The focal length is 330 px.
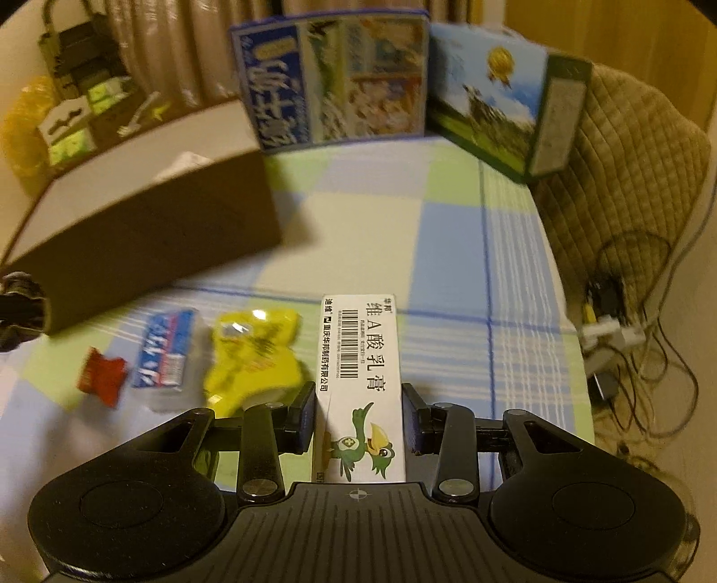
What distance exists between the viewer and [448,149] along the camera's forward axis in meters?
0.48

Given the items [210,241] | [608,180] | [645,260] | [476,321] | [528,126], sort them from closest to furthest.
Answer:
[476,321] → [210,241] → [528,126] → [608,180] → [645,260]

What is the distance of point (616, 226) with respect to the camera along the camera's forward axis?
0.53 m

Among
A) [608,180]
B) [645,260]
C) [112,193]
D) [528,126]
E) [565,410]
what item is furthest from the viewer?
[645,260]

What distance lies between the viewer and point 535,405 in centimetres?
23.0

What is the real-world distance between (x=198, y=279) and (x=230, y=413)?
0.18 meters

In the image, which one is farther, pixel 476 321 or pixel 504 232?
pixel 504 232

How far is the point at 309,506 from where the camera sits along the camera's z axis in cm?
5.2

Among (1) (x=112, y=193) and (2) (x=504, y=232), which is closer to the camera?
(2) (x=504, y=232)

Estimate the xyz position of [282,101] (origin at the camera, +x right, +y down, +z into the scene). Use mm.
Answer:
(-112, -310, 420)

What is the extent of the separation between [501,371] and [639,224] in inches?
23.18

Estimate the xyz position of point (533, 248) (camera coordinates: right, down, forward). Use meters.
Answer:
(0.198, -0.069, 0.337)

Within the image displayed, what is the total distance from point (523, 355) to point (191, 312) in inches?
11.35

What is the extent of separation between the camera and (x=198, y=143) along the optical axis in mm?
429

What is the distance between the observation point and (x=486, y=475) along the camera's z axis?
0.640 ft

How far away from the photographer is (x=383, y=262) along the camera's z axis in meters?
0.33

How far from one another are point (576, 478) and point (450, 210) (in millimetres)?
368

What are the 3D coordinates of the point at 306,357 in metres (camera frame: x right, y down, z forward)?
(-0.042, 0.039, 0.270)

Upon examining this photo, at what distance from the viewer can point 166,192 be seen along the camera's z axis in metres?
0.25

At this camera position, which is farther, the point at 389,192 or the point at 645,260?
the point at 645,260

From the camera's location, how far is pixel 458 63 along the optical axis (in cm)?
38.4

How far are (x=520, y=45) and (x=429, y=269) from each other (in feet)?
1.03

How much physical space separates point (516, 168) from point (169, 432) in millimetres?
482
